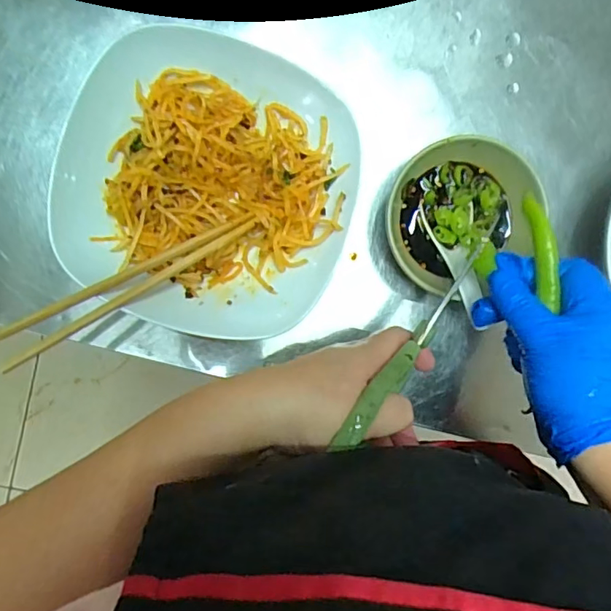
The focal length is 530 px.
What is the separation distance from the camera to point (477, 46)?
42.0cm

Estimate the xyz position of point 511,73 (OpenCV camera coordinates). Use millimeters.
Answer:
(165, -187, 425)

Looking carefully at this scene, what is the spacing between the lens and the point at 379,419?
0.951 ft

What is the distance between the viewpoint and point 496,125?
1.409ft

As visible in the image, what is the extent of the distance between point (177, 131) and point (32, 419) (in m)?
1.011

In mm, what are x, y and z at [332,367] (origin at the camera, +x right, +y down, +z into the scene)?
(15, 34, 294)

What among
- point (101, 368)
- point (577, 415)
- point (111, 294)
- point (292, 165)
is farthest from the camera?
point (101, 368)

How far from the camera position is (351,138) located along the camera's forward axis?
0.371 m

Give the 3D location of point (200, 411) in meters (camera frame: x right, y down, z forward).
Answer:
(-0.054, 0.054, 0.270)

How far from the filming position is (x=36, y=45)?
384 mm

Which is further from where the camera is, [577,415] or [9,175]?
[9,175]

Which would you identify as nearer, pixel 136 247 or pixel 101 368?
pixel 136 247

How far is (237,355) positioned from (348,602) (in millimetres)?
298

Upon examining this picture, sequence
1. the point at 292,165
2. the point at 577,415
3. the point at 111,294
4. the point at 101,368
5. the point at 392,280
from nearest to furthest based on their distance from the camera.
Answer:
the point at 577,415 < the point at 111,294 < the point at 292,165 < the point at 392,280 < the point at 101,368

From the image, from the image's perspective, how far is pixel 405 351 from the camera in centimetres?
32.3

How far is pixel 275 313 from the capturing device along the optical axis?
38.1 centimetres

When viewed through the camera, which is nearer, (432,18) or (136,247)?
(136,247)

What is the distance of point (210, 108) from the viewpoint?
0.378m

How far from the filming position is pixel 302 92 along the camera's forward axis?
0.370 metres

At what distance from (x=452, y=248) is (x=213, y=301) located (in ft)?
0.604

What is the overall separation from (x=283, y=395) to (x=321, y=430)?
0.088 ft

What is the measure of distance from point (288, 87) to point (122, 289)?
0.592ft

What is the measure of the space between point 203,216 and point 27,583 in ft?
0.819
